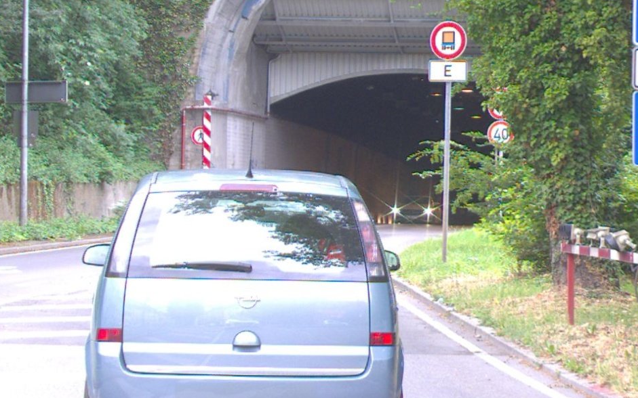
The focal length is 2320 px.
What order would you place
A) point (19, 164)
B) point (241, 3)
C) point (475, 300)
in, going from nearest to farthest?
point (475, 300), point (19, 164), point (241, 3)

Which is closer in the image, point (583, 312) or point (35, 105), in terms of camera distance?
point (583, 312)

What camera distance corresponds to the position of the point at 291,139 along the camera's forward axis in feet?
240

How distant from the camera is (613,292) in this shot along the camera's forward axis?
24735 mm

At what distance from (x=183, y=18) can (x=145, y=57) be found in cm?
206

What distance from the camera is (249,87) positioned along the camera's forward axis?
7569 cm

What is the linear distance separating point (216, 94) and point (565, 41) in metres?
48.8

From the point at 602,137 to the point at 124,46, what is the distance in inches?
1410

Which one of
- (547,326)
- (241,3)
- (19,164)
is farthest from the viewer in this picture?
(241,3)

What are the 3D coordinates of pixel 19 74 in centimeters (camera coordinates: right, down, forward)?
(-722, -298, 5645)

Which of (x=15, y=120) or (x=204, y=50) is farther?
(x=204, y=50)

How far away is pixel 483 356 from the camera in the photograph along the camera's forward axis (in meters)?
21.1

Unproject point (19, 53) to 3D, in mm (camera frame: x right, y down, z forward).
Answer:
(-7125, -3454, 55632)

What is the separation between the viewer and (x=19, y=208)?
52.2 meters

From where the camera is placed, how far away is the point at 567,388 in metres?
17.9

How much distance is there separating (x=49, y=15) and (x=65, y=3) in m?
11.4

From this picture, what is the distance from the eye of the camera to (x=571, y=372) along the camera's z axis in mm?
18633

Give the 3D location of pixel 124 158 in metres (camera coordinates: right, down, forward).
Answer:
(-5.21, -1.10, 62.69)

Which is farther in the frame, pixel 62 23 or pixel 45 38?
pixel 62 23

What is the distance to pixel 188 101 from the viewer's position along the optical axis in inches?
2890

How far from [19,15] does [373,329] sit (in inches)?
1748

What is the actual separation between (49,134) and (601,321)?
103 feet

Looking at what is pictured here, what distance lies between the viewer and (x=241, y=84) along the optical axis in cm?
7569
